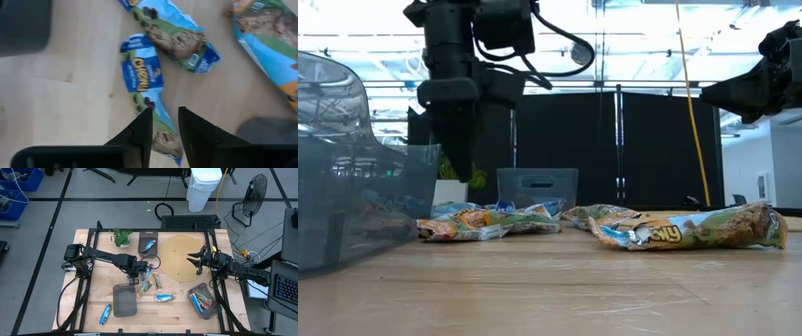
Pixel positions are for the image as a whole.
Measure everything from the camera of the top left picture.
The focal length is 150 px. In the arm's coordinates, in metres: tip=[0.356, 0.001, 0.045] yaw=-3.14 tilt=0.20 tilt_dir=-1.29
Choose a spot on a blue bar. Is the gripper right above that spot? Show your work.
Blue bar: at (145, 93)
Spot straight below the gripper: (163, 100)
Offset right in the image ≈ -0.016 m
Offset up in the image ≈ 0.008 m
Image right, in the arm's axes = (cos(yaw), sin(yaw)) = (cos(-3.14), sin(-3.14)) = (-1.000, -0.002)
Image up, in the arm's axes = (-sin(yaw), cos(yaw)) = (0.002, -1.000)
Move = offset right × image right + offset up × image up = -0.016 × (-1.000, -0.002) + 0.008 × (0.002, -1.000) = (0.016, -0.008) m
Target = tip + move = (0.356, 0.001) + (0.016, -0.008) = (0.372, -0.007) m
Length of the move = √(0.016² + (-0.008)²) = 0.018 m
Lined up (within 0.02 m)? 0.018 < 0.02, so yes
